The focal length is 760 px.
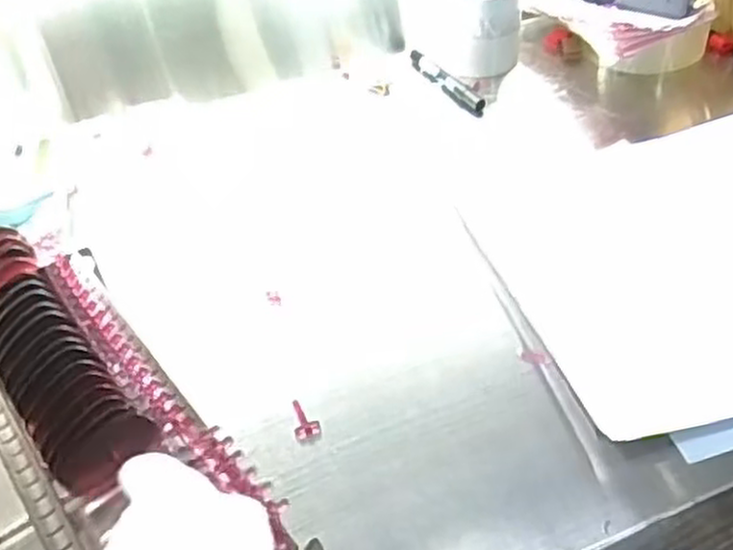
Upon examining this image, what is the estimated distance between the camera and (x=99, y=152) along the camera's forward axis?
2.458 ft

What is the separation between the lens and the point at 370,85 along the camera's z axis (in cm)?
82.7

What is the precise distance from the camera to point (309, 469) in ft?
1.574

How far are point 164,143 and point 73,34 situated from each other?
7.19 inches

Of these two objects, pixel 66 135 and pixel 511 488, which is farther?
pixel 66 135

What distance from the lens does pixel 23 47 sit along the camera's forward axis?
2.630 ft

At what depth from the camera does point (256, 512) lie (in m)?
0.348

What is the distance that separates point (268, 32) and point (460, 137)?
0.988 feet

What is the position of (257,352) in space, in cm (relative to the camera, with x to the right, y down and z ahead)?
(-7.8, 5.5, 54.6)

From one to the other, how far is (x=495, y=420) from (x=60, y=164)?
1.611 feet

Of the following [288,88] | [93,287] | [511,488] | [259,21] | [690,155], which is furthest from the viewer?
[259,21]

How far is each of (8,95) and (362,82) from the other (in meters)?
0.369

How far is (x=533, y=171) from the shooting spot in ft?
2.525

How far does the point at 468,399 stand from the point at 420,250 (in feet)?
0.563

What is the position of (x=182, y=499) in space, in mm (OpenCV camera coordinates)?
(-83, 101, 341)

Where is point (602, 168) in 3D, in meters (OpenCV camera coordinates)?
(0.241, -0.108, 0.777)

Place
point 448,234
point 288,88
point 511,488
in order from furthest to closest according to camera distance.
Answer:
1. point 288,88
2. point 448,234
3. point 511,488

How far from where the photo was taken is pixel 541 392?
1.672 ft

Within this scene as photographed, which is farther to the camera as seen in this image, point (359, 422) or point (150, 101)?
point (150, 101)

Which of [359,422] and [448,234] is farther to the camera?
[448,234]

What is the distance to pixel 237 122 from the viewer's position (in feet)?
2.592

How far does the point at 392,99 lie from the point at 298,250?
24.0 cm

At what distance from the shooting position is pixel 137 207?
0.721m
